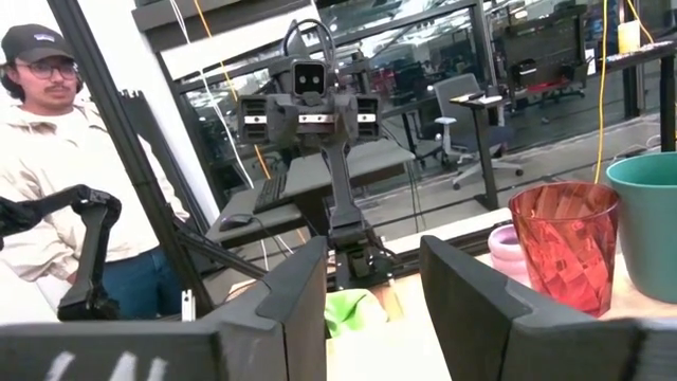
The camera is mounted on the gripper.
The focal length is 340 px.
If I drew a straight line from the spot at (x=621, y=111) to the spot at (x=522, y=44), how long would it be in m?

2.27 metres

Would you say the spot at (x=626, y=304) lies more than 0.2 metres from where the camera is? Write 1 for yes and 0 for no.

1

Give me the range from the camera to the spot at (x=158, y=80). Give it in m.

3.48 metres

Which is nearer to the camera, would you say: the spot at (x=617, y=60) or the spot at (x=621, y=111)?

the spot at (x=617, y=60)

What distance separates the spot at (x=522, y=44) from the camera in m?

2.21 metres

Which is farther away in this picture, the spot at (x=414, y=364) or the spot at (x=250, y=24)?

the spot at (x=250, y=24)

